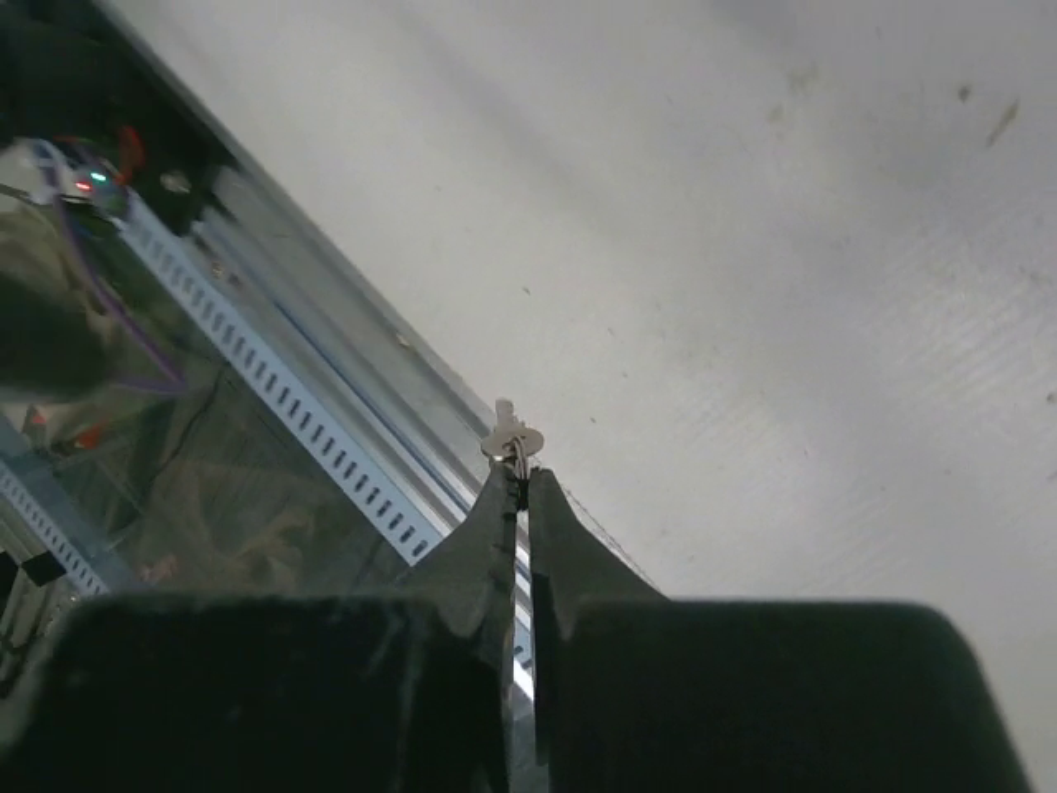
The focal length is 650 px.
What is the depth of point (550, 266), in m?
0.301
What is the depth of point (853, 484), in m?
0.271
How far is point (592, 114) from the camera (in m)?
0.271
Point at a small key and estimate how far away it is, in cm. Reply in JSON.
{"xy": [512, 428], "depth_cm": 14.8}
